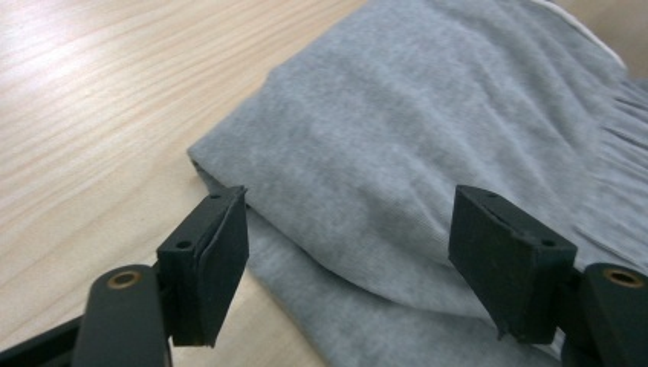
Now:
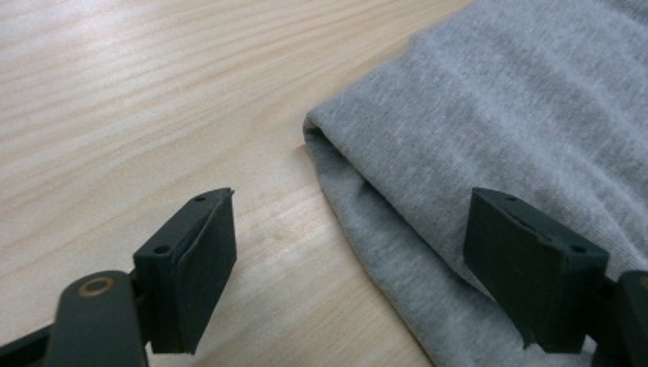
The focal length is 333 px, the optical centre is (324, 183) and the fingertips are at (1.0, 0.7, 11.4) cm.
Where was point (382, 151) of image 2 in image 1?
[243, 173]
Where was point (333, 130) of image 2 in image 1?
[205, 162]
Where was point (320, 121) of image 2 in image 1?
[194, 156]
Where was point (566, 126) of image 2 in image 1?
[394, 128]
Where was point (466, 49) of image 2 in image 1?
[312, 76]
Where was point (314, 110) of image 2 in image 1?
[192, 147]
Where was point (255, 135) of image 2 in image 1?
[157, 172]
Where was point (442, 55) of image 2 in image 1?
[290, 85]
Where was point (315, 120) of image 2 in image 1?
[192, 155]
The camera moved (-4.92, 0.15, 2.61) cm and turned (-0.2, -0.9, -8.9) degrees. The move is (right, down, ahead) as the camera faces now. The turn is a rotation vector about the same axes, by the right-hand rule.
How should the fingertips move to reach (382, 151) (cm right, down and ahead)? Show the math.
In image 1: (243, 173)
Lens distortion: small
With the camera's turn undone = (243, 173) rotated by (0.2, 0.9, 8.9) degrees = (251, 160)
Disparity in x = 251 − 382 = -131 px
Pixels from centre = 251 − 324 = -73 px
Depth = (focal length × move right − pixels from centre × move ahead) ÷ disparity = (333 × (-4.92) − (-73) × 2.61) ÷ (-131) = (-1638.36 − (-190.53)) ÷ (-131) = -1447.83 ÷ (-131) = 11.1 cm
Right of the camera = (x − centre x) × depth ÷ focal length = (382 − 324) × 11.1 ÷ 333 = 1.9 cm
Down from the camera = (y − centre y) × depth ÷ focal length = (151 − 183) × 11.1 ÷ 333 = -1.1 cm
Offset = (right, down, depth) − fingertips = (1.9, -1.1, 11.1) − (1.0, 0.7, 11.4) = (0.9, -1.8, -0.3) cm
Between the fingers? no
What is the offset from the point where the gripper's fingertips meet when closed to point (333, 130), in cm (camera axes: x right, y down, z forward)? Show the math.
In image 1: (205, 162)
Lens distortion: small
With the camera's turn undone = (205, 162) rotated by (0.2, 0.9, 8.9) degrees = (216, 143)
Disparity in x = 216 − 333 = -117 px
Pixels from centre = 216 − 324 = -108 px
Depth = (focal length × move right − pixels from centre × move ahead) ÷ disparity = (333 × (-4.92) − (-108) × 2.61) ÷ (-117) = (-1638.36 − (-281.88)) ÷ (-117) = -1356.48 ÷ (-117) = 11.6 cm
Right of the camera = (x − centre x) × depth ÷ focal length = (333 − 324) × 11.6 ÷ 333 = 0.3 cm
Down from the camera = (y − centre y) × depth ÷ focal length = (130 − 183) × 11.6 ÷ 333 = -1.8 cm
Offset = (right, down, depth) − fingertips = (0.3, -1.8, 11.6) − (1.0, 0.7, 11.4) = (-0.7, -2.5, 0.2) cm
Between the fingers? no
